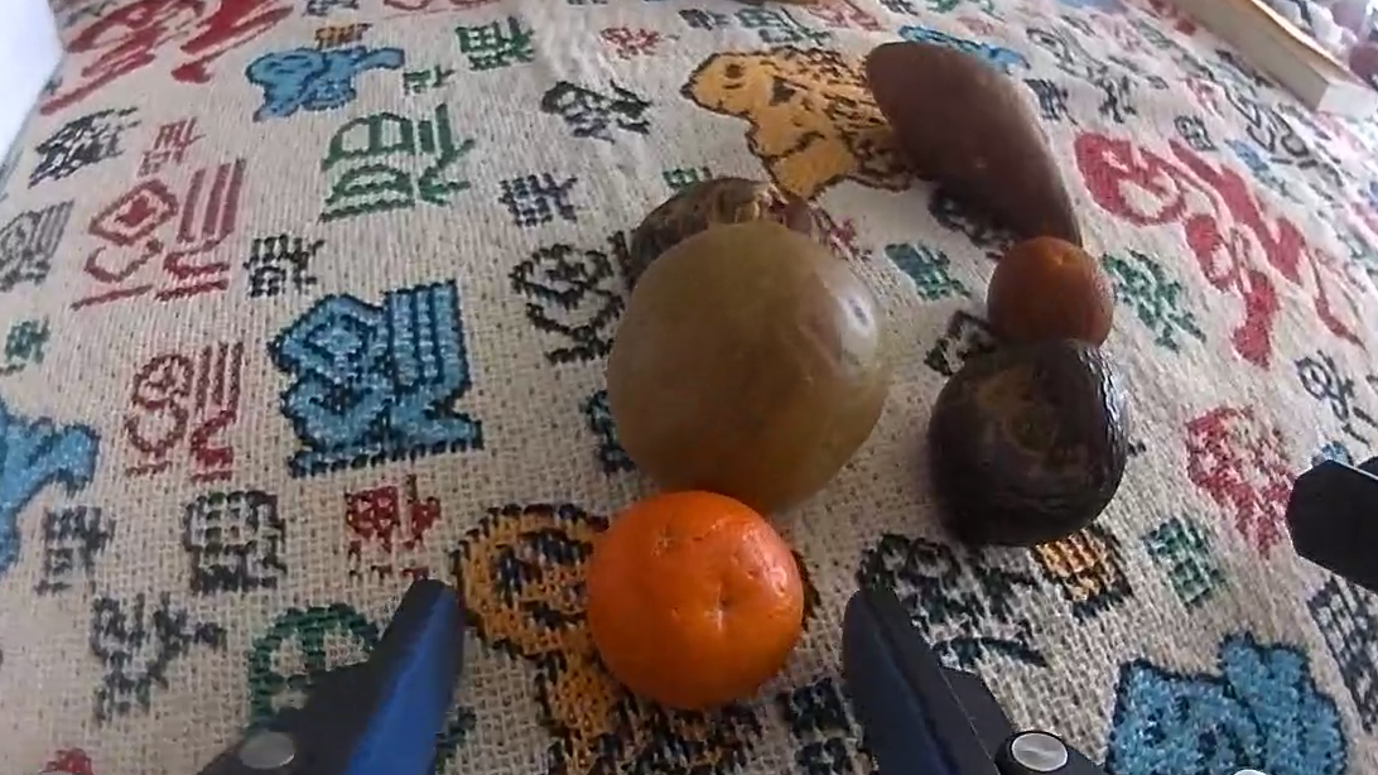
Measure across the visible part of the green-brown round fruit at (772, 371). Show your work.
Actual size ≈ 4.5 cm
Opposite edges: (621, 321), (881, 408)
Apparent size = sqrt((881 - 621)^2 + (408 - 321)^2) = 274 px
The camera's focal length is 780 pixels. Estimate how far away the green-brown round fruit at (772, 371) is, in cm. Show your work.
Depth = focal length * actual size / apparent size = 780 * 4.5 / 274 = 12.8 cm
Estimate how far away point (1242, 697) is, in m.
0.119
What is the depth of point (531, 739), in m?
0.115
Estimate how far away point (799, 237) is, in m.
0.126
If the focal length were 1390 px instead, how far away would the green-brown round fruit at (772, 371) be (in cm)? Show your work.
Depth = focal length * actual size / apparent size = 1390 * 4.5 / 274 = 22.8 cm
